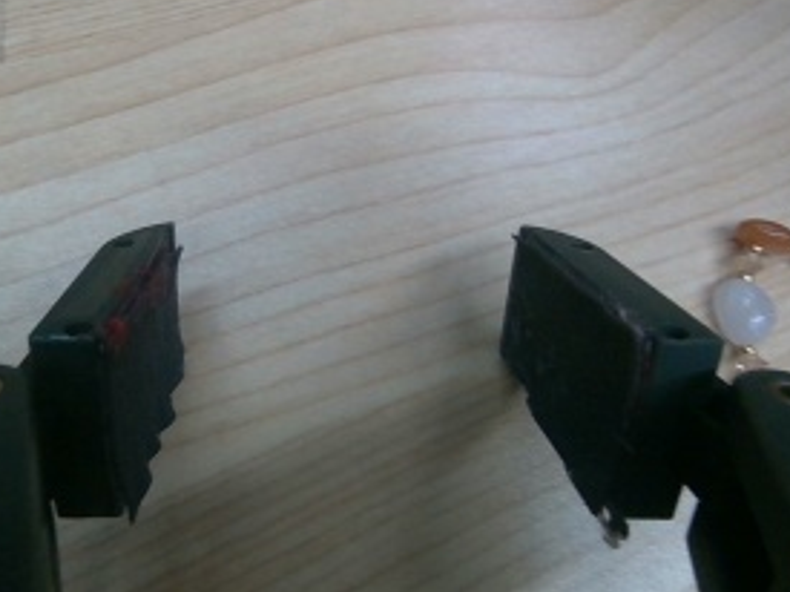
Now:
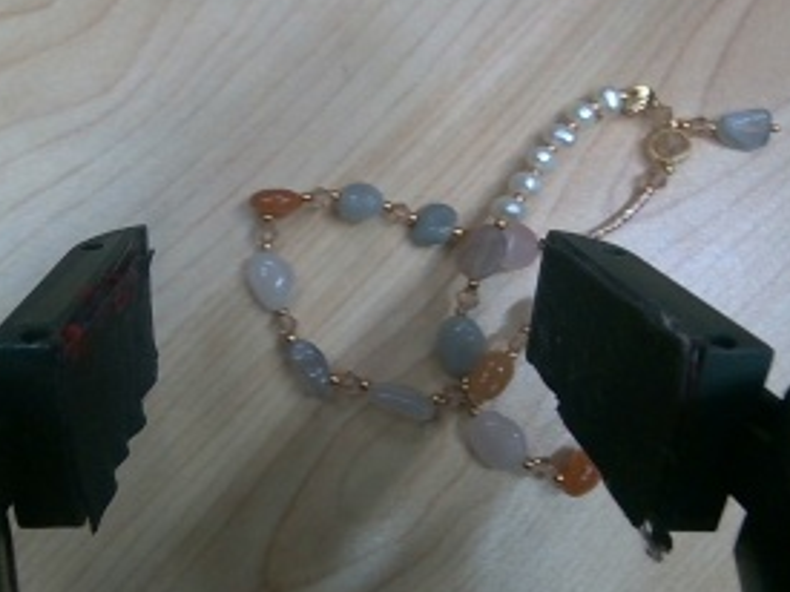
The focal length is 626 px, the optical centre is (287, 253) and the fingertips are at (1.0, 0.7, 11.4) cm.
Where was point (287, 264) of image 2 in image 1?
[771, 303]
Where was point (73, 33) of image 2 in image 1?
[570, 15]
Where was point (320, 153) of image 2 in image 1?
out of view
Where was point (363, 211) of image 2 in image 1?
out of view
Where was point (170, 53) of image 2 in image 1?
[663, 66]
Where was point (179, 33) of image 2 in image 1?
[676, 52]
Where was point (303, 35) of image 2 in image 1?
out of view
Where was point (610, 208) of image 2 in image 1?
out of view
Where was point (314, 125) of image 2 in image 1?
out of view
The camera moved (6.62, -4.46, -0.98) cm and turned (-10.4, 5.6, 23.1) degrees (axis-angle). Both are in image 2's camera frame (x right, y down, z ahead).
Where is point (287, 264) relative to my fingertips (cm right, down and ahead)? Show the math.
Match in image 1: (771, 303)
Lens distortion: small
Corrected for the turn = (771, 303) rotated by (10.4, -5.6, -23.1) degrees = (653, 17)
Shift in x = 653 - 287 = 366 px
Pixels from centre = 653 - 287 = 366 px
Depth = (focal length × move right - pixels from centre × move ahead) / shift = (626 × 6.62 - 366 × (-0.98)) / 366 = (4144.12 - (-358.68)) / 366 = 4502.8 / 366 = 12.3 cm
Right of the camera = (x - centre x) × depth / focal length = (287 - 287) × 12.3 / 626 = 0.0 cm
Down from the camera = (y - centre y) × depth / focal length = (264 - 253) × 12.3 / 626 = 0.2 cm
Offset = (right, down, depth) - fingertips = (0.0, 0.2, 12.3) - (1.0, 0.7, 11.4) = (-1.0, -0.5, 0.9) cm
Between the fingers? maybe
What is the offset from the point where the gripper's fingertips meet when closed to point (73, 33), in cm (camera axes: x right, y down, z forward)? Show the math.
Match in image 1: (570, 15)
Lens distortion: small
Corrected for the turn = (570, 15) rotated by (10.4, -5.6, -23.1) degrees = (380, -204)
Shift in x = 380 - 73 = 307 px
Pixels from centre = 380 - 287 = 93 px
Depth = (focal length × move right - pixels from centre × move ahead) / shift = (626 × 6.62 - 93 × (-0.98)) / 307 = (4144.12 - (-91.14)) / 307 = 4235.26 / 307 = 13.8 cm
Right of the camera = (x - centre x) × depth / focal length = (73 - 287) × 13.8 / 626 = -4.7 cm
Down from the camera = (y - centre y) × depth / focal length = (33 - 253) × 13.8 / 626 = -4.8 cm
Offset = (right, down, depth) - fingertips = (-4.7, -4.8, 13.8) - (1.0, 0.7, 11.4) = (-5.7, -5.5, 2.4) cm
Between the fingers? no
